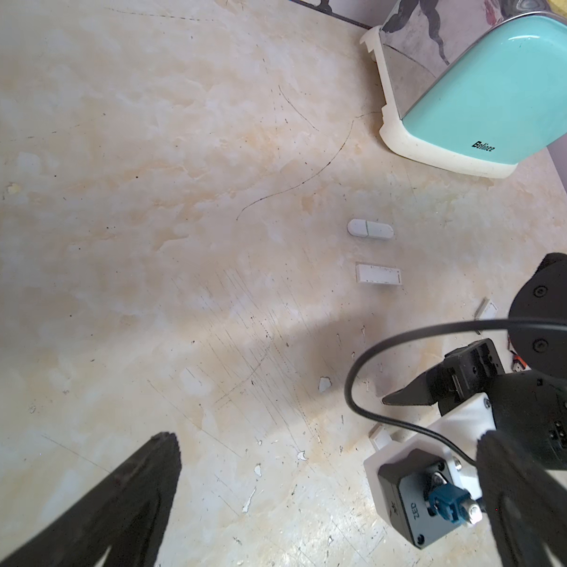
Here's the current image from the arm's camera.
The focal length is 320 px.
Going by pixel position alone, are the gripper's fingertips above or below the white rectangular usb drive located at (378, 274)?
below

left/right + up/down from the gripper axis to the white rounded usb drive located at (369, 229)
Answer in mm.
50 millimeters right; 31 millimeters down

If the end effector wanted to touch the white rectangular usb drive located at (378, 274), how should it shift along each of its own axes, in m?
0.058 meters right; 0.068 meters down; 0.240 meters forward

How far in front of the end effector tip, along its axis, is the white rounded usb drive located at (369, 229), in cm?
about 27.1 centimeters

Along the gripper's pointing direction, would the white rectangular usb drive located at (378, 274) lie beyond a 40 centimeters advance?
no

